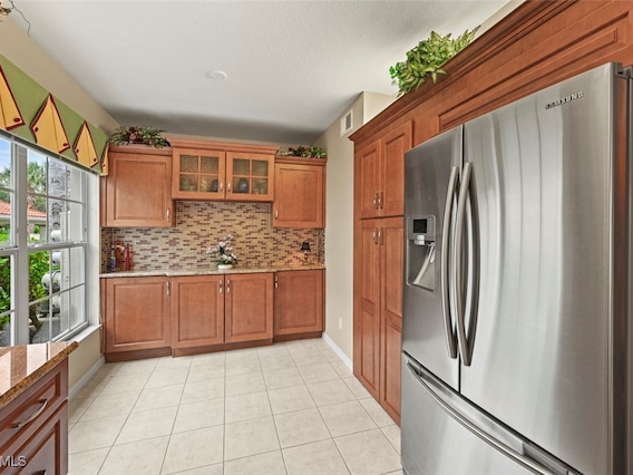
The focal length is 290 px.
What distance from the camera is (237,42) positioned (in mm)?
1961

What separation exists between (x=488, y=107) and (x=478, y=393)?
1.20 meters

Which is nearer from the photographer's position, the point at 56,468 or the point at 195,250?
the point at 56,468

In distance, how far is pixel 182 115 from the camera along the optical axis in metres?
3.14

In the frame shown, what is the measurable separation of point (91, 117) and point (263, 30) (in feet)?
6.51

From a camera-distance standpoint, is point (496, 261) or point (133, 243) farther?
point (133, 243)

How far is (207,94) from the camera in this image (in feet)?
8.78

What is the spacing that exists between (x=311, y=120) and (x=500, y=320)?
2942 mm

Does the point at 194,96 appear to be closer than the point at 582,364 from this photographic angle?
No

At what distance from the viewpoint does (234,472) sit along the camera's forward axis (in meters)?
1.63

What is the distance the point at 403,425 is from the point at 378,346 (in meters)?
0.69

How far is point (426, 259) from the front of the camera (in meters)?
1.55

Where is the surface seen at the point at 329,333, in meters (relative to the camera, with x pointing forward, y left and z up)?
(3.52, -0.14, -1.15)

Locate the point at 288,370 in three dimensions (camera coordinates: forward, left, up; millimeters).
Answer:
(2846, 283, -1292)

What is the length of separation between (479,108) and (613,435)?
1270mm

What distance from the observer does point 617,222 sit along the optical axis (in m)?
0.77

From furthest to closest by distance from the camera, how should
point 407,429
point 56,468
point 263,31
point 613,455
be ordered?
point 263,31, point 407,429, point 56,468, point 613,455

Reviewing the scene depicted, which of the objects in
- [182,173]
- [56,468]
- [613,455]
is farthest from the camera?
[182,173]

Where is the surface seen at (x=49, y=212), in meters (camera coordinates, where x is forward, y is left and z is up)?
(2.28, 2.15, 0.20)

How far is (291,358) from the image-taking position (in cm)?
312

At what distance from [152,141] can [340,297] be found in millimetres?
2645

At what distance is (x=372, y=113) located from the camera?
2713 mm

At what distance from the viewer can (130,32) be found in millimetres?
1844
